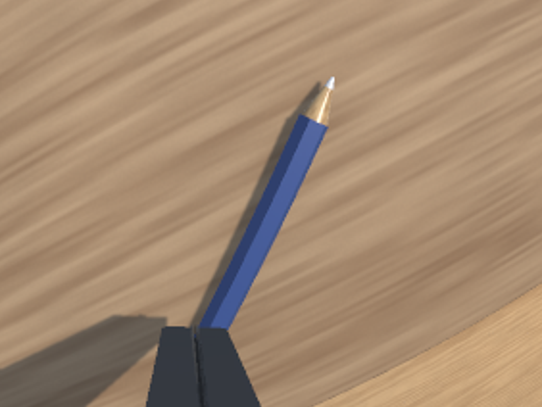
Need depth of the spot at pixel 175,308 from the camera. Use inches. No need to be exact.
6 in
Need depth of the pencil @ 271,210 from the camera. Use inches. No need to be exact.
5 in
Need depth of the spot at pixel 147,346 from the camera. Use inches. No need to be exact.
6 in
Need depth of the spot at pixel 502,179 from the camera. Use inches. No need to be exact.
6 in
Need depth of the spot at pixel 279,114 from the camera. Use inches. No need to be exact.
5 in
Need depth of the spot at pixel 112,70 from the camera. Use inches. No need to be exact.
5 in
